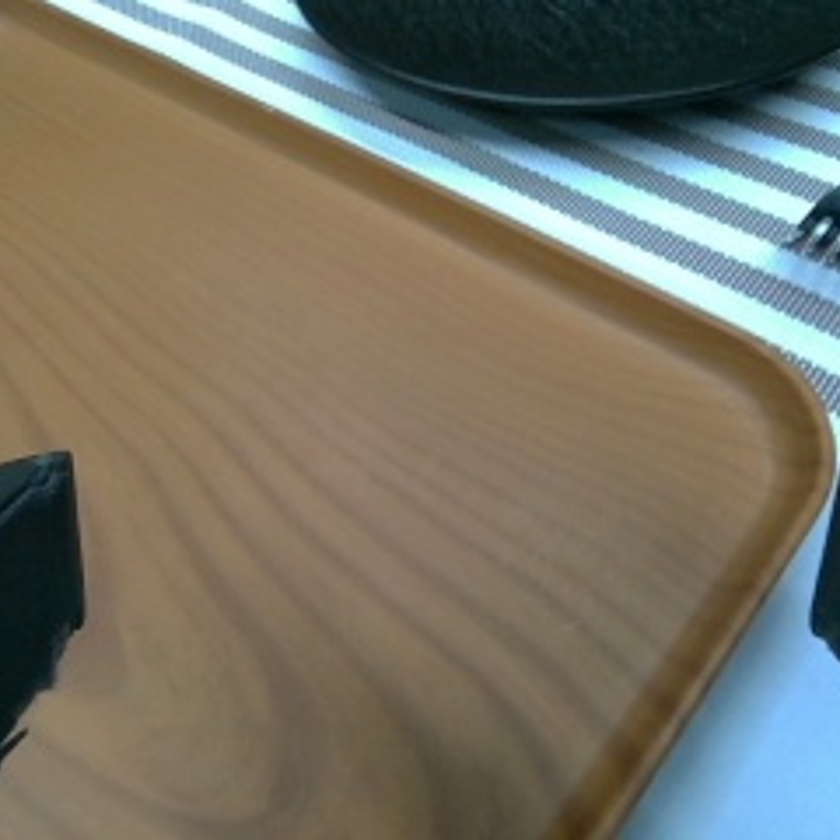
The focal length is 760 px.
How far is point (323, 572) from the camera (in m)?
0.161
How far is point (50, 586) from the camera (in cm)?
8.0
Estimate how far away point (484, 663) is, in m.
0.147
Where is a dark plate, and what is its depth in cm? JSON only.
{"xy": [523, 54], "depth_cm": 25.8}
